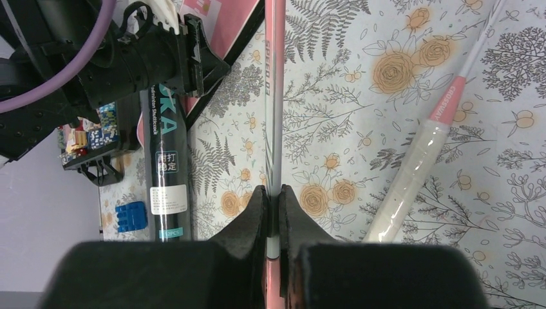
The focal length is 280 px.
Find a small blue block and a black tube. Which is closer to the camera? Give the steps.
Small blue block: at (131, 217), depth ≈ 56.1 cm
Black tube: at (163, 116), depth ≈ 43.0 cm
Comparison: 43.0 < 56.1
Closer: black tube
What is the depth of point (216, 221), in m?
0.454
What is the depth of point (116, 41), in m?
0.274
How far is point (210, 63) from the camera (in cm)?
37.2
